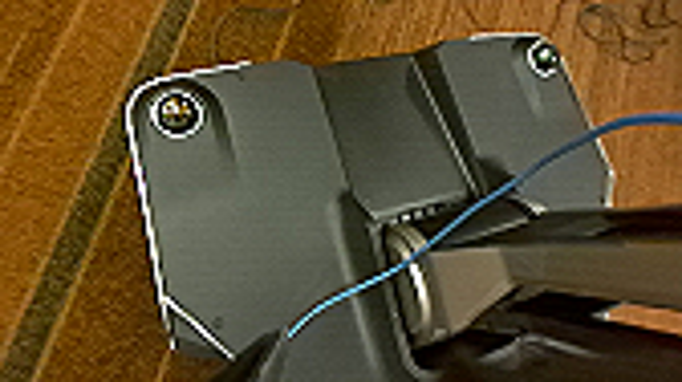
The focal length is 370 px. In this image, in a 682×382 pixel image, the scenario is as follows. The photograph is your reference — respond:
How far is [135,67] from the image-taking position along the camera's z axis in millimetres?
664

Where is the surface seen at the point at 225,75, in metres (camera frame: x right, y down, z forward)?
(-0.134, -0.135, 0.427)

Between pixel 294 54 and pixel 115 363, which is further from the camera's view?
pixel 294 54

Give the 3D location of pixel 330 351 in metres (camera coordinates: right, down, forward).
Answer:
(-0.010, 0.163, 0.374)

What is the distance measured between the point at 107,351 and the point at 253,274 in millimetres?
402

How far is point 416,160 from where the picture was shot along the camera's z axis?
0.505 meters

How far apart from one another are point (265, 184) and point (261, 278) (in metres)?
0.102

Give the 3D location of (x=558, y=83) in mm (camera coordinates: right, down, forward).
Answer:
(334, -166, 565)

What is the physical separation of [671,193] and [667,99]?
275mm

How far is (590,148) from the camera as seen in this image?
0.554m

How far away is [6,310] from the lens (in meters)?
0.573

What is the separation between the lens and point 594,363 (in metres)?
0.222

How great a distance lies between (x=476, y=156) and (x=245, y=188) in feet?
1.014

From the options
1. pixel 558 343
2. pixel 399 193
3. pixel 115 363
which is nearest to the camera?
pixel 558 343

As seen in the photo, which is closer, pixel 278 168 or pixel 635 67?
pixel 278 168

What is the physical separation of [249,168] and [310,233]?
100 millimetres

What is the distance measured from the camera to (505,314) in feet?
0.977

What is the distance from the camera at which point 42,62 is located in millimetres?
629

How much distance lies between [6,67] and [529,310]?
2.750ft

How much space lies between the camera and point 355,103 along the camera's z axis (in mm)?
498

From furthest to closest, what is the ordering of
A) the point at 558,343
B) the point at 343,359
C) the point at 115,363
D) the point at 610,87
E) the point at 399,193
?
the point at 610,87, the point at 115,363, the point at 399,193, the point at 343,359, the point at 558,343

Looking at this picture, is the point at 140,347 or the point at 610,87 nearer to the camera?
the point at 140,347

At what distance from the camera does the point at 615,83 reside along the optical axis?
101.8 centimetres
